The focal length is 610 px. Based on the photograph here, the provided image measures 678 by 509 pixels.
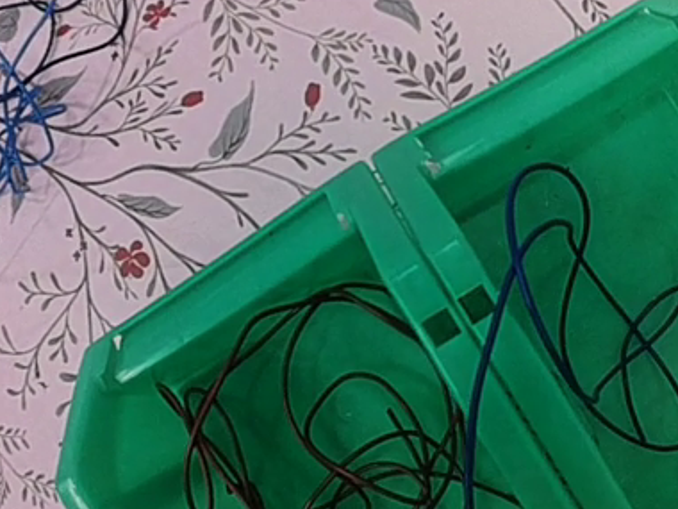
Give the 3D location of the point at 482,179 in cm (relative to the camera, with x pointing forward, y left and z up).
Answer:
(18.7, -4.5, 2.4)

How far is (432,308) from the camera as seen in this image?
134 mm

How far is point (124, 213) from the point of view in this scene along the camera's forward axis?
0.785 ft

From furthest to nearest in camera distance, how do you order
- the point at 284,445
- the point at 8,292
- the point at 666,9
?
1. the point at 8,292
2. the point at 284,445
3. the point at 666,9

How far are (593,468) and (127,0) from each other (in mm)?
257

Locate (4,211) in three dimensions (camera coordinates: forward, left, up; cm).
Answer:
(25.2, 15.5, 2.0)

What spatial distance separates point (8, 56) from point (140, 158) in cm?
10.3

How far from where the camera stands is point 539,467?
4.95 inches

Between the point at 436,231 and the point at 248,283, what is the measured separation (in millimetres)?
67

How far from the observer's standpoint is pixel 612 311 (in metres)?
0.20

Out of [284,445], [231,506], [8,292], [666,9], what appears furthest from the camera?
[8,292]

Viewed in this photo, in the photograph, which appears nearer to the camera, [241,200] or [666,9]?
[666,9]

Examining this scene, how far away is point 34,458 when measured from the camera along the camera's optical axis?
24.0 cm

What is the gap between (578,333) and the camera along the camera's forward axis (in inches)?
7.88

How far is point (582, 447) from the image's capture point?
0.12 meters

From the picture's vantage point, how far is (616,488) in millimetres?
123

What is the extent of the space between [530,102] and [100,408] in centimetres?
16.2

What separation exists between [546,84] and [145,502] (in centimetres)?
17.6

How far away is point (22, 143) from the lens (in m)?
0.25

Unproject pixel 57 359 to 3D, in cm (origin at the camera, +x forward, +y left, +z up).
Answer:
(24.1, 12.1, -4.4)

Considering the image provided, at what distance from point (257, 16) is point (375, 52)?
0.05m

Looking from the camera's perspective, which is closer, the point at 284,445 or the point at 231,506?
the point at 231,506
